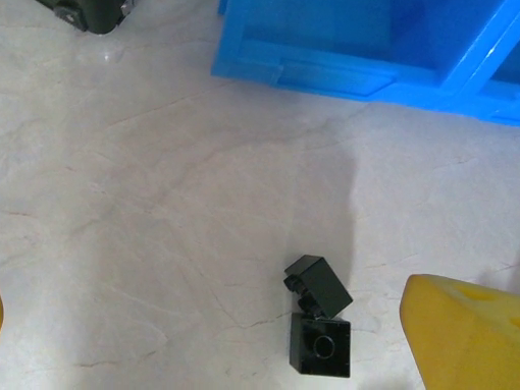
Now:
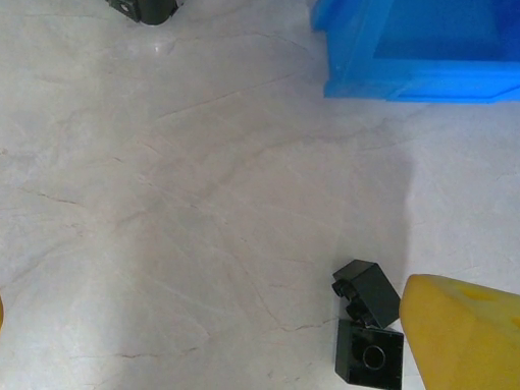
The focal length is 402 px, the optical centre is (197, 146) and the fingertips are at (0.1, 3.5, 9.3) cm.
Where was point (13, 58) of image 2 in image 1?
out of view
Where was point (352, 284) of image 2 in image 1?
[300, 279]
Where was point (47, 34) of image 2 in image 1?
out of view
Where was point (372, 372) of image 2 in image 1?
[322, 361]
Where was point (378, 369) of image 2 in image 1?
[328, 357]
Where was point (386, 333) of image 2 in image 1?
[335, 323]
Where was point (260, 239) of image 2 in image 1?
[213, 241]
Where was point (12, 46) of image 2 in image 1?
out of view
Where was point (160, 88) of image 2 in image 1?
[110, 96]
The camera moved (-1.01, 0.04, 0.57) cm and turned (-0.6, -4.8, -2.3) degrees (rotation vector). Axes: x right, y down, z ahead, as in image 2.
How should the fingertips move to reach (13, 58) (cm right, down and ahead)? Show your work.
Same point in image 1: out of view, so can't triangulate
Depth by eye ≈ 28.3 cm
Right of the camera = (x - centre x) * depth / focal length = (13 - 197) * 28.3 / 402 = -13.0 cm
Down from the camera = (y - centre y) * depth / focal length = (58 - 146) * 28.3 / 402 = -6.2 cm
From the fingertips = (right, down, depth) - fingertips = (-13.0, -6.2, 28.3) - (0.1, 3.5, 9.3) = (-13.1, -9.7, 19.0) cm
If I closed now, would that point be between the fingertips? no
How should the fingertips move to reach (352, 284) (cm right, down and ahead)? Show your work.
Same point in image 1: (300, 279)
Lens distortion: small
Without the rotation = (300, 279) rotated by (0.6, 4.8, 2.3) degrees = (331, 282)
Parallax in x = 331 - 352 = -21 px
Pixels from centre = 331 - 197 = 134 px
Depth = (focal length * move right - pixels from centre * move ahead) / parallax = (402 * (-1.01) - 134 * 0.57) / (-21) = (-406.02 - 76.38) / (-21) = -482.4 / (-21) = 23.0 cm
Right of the camera ≈ 9.0 cm
Down from the camera ≈ 8.0 cm
From the fingertips = (right, down, depth) - fingertips = (9.0, 8.0, 23.0) - (0.1, 3.5, 9.3) = (8.9, 4.5, 13.7) cm
If I closed now, would that point be between the fingertips? no
